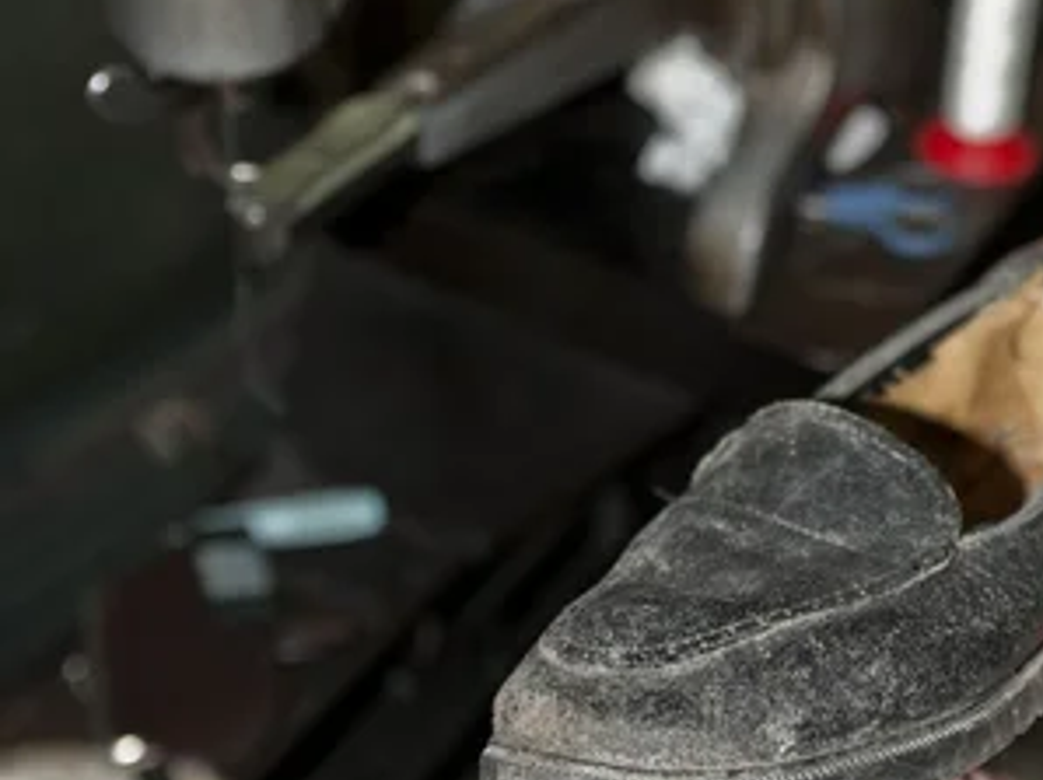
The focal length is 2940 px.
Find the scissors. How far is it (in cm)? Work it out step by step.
Location: (890, 215)
Opposite edges: (806, 201), (957, 225)
Apparent size = sqrt((957 - 806)^2 + (225 - 201)^2) = 153 px
Real size ≈ 6.8 cm
Distance = focal length * real size / apparent size = 2940 * 6.8 / 153 = 130.7 cm
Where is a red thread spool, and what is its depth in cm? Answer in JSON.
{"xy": [988, 68], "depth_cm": 133.5}
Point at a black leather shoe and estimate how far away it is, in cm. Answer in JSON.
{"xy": [859, 571], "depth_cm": 88.3}
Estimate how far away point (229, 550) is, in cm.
128.6
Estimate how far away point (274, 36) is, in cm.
104.5
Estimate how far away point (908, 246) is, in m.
1.29
